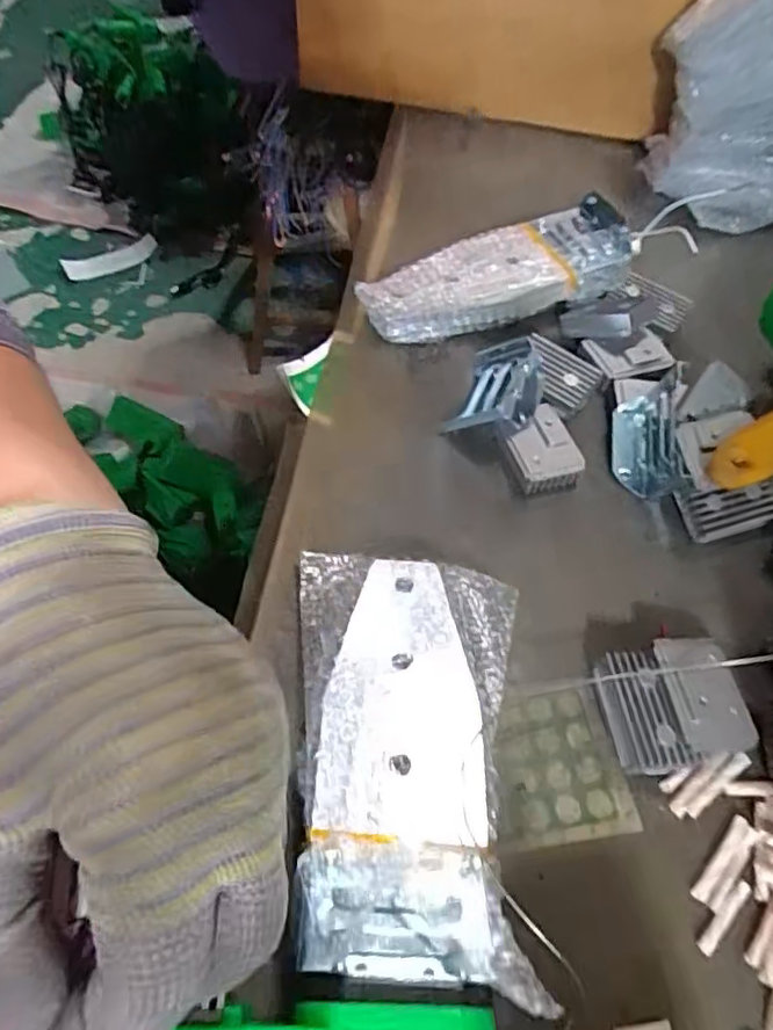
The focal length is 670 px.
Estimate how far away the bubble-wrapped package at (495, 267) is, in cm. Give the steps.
Opposite edges: (367, 319), (633, 236)
Actual size ≈ 16.6 cm
Size in pixels = √((633 − 367)² + (319 − 236)²) = 279 px
Depth = focal length × actual size ÷ size in pixels = 670 × 16.6 ÷ 279 = 39.9 cm
